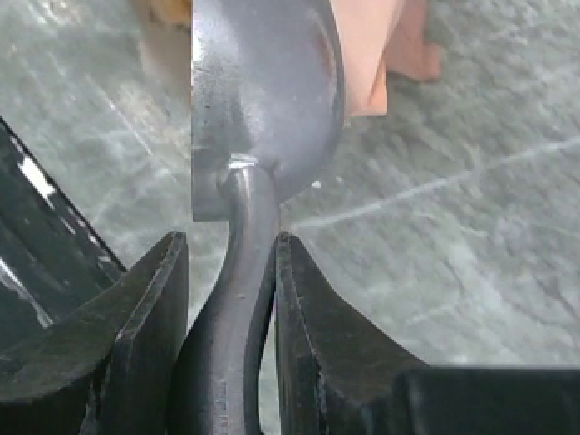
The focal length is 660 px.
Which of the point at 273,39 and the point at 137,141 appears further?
the point at 137,141

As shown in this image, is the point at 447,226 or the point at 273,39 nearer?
the point at 273,39

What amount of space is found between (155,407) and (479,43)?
34.7 cm

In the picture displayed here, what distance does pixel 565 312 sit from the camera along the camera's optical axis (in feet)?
1.35

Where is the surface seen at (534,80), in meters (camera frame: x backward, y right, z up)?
(-0.394, 0.146, 0.083)

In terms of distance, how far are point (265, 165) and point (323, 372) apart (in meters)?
0.09

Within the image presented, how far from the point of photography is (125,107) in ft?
1.38

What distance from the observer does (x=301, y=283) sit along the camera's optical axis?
0.365 ft

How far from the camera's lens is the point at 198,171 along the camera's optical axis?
0.506 feet

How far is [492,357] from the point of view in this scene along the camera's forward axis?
421 mm

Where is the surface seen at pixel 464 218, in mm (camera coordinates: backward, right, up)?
(-410, 107, 0)

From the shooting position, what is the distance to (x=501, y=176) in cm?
40.4

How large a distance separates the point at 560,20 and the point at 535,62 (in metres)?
0.03

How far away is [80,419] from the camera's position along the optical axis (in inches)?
2.44

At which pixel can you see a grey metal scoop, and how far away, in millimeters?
(266,53), 156 millimeters

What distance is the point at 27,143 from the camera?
1.415ft

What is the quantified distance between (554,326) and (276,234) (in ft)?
1.05

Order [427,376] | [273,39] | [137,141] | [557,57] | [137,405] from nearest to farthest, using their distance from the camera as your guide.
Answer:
[427,376] → [137,405] → [273,39] → [557,57] → [137,141]
